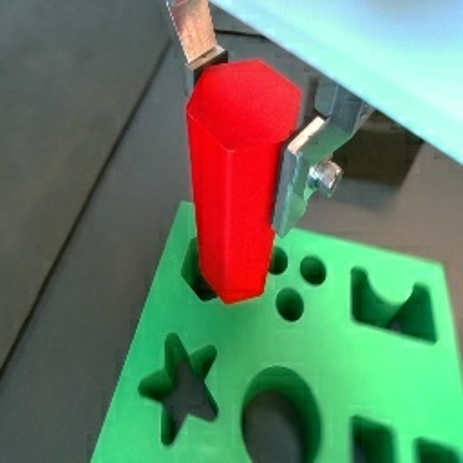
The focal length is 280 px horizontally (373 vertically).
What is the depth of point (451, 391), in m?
0.190
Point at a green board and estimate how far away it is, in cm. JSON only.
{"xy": [360, 340], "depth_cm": 20.7}
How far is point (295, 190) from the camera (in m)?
0.114
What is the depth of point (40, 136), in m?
0.307
